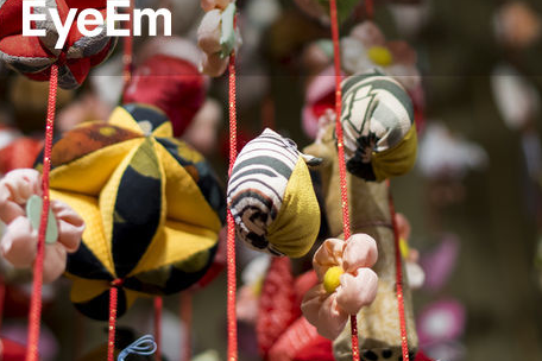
### How far should the jaws open to grab the stuffed cloth ornament seen at (136, 207)? I need it in cm.
About 6.9 cm.

### Give me the range from the camera to the fabric flower ornament seen at (25, 223). I need it in cm.
The depth is 44.6 cm.

### Depth reading at the stuffed cloth ornament seen at (136, 207)? I need it in cm.
The camera is 51.3 cm from the stuffed cloth ornament seen at (136, 207).

